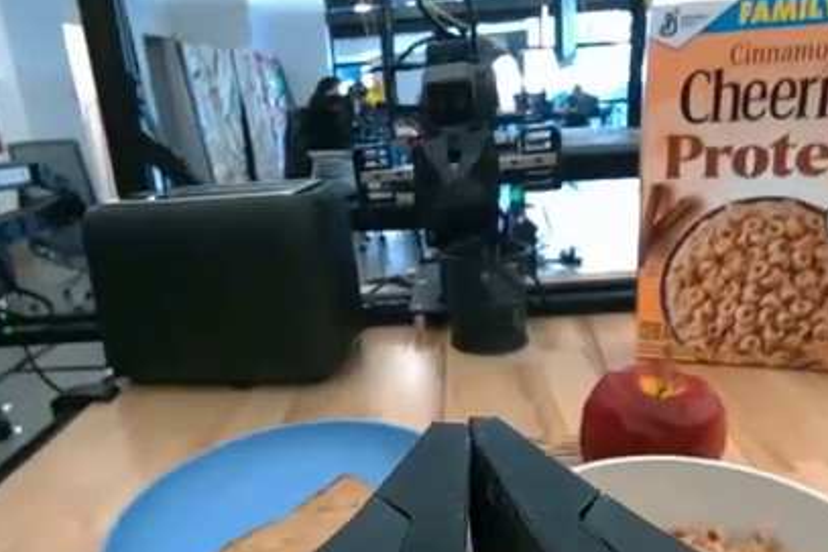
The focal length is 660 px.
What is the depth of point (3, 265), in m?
0.822
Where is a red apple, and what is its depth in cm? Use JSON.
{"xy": [652, 410], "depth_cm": 34.5}
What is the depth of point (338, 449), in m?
0.435
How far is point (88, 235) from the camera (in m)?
0.588
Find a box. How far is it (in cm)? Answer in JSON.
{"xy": [792, 72], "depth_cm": 50.1}
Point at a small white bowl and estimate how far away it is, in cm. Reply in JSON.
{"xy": [684, 491], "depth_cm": 30.1}
